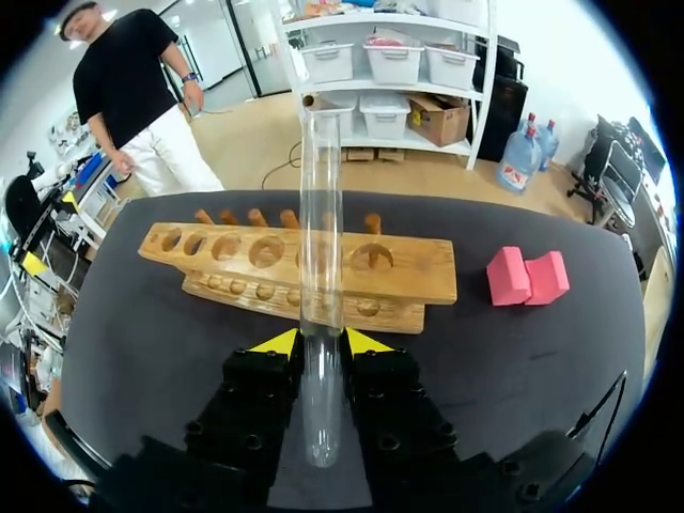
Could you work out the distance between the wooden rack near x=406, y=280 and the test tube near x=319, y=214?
5.2 cm
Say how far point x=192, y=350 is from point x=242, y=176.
169.9 cm
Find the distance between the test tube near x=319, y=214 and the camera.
10.2 cm
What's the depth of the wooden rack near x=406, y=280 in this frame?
10.4 cm
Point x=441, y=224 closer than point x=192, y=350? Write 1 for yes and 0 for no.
0
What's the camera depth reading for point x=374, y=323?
16.6 cm
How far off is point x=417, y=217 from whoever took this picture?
22.8 cm
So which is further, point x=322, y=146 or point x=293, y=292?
Point x=293, y=292
